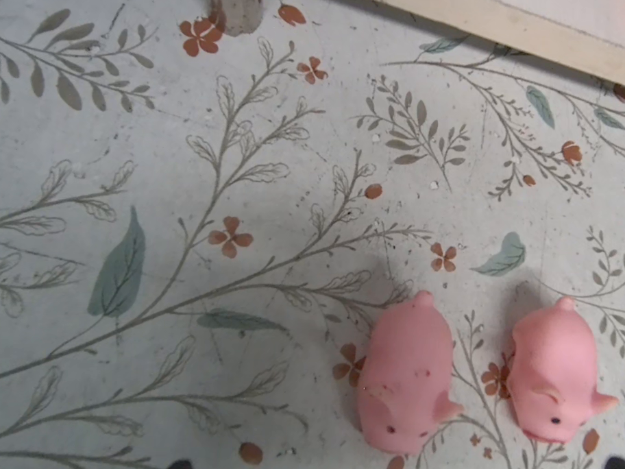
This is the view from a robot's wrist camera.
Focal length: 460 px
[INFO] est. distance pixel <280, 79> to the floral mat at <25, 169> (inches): 4
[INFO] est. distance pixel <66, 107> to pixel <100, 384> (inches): 4
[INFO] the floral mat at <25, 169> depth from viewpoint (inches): 7
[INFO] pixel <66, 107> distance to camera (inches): 7
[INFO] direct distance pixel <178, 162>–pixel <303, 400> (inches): 4
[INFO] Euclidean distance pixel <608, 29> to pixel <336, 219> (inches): 5
